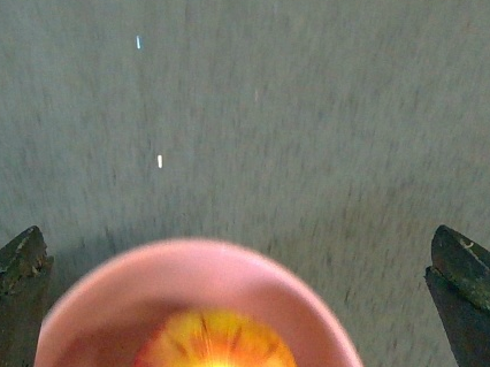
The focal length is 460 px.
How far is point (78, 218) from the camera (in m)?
0.252
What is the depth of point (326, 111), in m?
0.317
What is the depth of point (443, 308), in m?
0.092
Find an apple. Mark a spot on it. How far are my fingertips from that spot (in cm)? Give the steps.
Where the fingertips would meet: at (229, 233), depth ≈ 10.2 cm
Apple: at (208, 357), depth ≈ 15.9 cm
Forward = object depth − fingertip depth = 15.9 − 10.2 = 5.7 cm
Right of the fingertips ≈ -0.2 cm
Down from the fingertips ≈ 5.5 cm
Distance = √(forward² + right² + down²) = √(5.7² + (-0.2)² + 5.5²) = 7.9 cm
